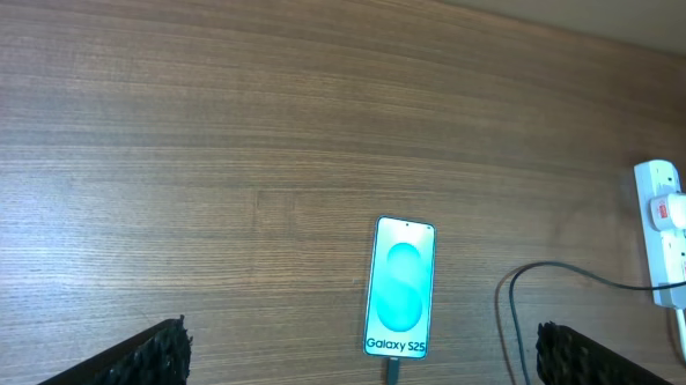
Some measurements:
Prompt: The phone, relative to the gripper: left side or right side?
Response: Right.

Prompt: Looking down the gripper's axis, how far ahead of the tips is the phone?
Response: 26.8 cm.

